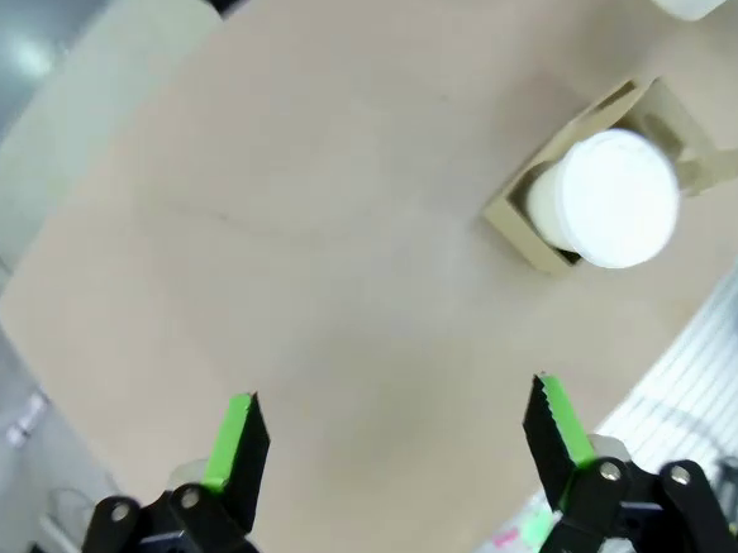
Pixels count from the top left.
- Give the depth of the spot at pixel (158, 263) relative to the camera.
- 0.456 m
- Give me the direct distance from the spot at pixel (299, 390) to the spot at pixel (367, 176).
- 0.223 m
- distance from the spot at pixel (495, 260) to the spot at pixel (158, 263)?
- 0.348 m
